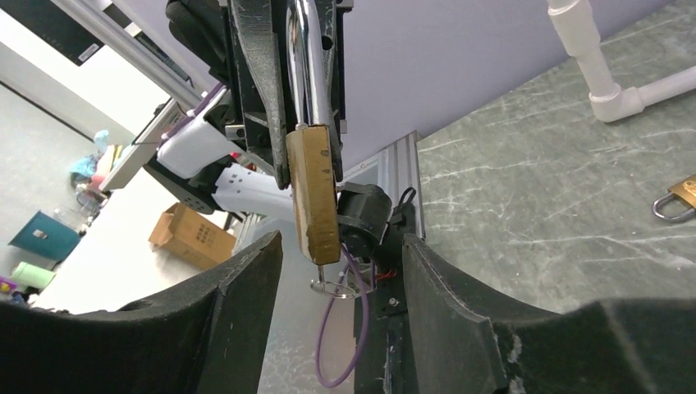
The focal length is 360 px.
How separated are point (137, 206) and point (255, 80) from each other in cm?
292.3

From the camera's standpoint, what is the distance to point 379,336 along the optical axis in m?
0.497

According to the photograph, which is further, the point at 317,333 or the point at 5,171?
the point at 5,171

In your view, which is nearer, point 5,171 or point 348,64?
point 348,64

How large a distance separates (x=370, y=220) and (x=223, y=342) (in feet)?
1.290

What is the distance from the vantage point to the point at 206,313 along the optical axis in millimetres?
75

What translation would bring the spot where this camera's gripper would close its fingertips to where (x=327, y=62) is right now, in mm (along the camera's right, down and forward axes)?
(-8, -89, 40)

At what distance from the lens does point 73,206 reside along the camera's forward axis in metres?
2.530

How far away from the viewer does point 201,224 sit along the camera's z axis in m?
2.723

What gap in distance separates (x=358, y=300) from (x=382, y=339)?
3.42 inches

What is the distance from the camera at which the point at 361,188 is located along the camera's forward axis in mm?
500

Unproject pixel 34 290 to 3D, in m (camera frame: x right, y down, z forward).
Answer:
(-1.838, 0.550, 2.027)

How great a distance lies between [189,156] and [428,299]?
448mm

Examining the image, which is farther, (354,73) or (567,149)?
(354,73)

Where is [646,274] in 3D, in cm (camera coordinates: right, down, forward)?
(28.6, 7.8, 34.5)

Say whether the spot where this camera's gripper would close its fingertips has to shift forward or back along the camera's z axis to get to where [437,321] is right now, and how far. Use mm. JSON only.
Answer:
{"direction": "back", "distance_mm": 64}

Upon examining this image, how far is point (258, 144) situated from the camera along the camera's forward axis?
0.214 m

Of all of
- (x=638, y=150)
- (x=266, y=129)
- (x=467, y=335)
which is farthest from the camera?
(x=638, y=150)

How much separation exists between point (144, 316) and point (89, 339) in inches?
0.65

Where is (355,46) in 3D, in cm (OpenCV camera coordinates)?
(0.2, -26.7, 63.6)

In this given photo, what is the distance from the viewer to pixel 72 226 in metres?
2.438

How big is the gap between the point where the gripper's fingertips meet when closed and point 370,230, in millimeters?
321

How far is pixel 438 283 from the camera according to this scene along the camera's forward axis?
0.090 metres

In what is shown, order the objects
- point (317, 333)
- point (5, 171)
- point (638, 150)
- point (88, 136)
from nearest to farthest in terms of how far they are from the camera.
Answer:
point (638, 150)
point (317, 333)
point (5, 171)
point (88, 136)

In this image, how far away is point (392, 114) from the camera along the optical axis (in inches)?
28.77

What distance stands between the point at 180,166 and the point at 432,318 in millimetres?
481

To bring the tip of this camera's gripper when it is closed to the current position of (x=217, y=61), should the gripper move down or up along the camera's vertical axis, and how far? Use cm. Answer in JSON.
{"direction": "up", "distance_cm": 13.3}
